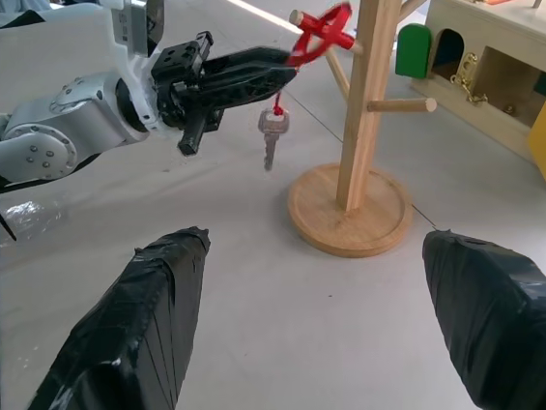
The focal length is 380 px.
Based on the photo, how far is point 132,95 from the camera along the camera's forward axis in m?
0.28

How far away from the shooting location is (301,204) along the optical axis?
15.46 inches

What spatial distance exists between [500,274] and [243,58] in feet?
0.82

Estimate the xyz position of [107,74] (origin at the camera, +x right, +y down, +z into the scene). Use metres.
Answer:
(-0.129, -0.101, 0.298)

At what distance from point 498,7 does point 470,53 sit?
57 mm

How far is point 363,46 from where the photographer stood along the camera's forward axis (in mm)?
275

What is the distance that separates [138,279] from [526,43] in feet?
1.68

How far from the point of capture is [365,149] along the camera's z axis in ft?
1.11

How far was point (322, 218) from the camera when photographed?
1.246 ft

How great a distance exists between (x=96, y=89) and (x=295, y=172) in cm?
22.6

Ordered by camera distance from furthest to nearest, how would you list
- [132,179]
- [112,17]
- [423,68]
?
[423,68] → [132,179] → [112,17]

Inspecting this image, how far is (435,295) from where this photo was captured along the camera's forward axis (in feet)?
0.31

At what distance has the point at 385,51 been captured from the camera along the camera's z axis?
276 mm

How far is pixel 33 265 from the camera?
34.7 cm

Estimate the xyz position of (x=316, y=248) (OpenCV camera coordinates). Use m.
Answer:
(0.041, 0.042, 0.364)

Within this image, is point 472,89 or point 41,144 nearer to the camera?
point 41,144

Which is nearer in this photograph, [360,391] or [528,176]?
[360,391]

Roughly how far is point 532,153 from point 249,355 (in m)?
0.38

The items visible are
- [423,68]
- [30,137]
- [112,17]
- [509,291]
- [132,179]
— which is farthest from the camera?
[423,68]

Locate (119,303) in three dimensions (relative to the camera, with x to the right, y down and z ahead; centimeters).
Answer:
(-2.6, 1.7, 6.4)

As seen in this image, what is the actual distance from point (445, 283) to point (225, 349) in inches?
9.38

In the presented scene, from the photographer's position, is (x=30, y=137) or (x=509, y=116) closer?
(x=30, y=137)

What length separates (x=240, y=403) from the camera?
26.4 cm
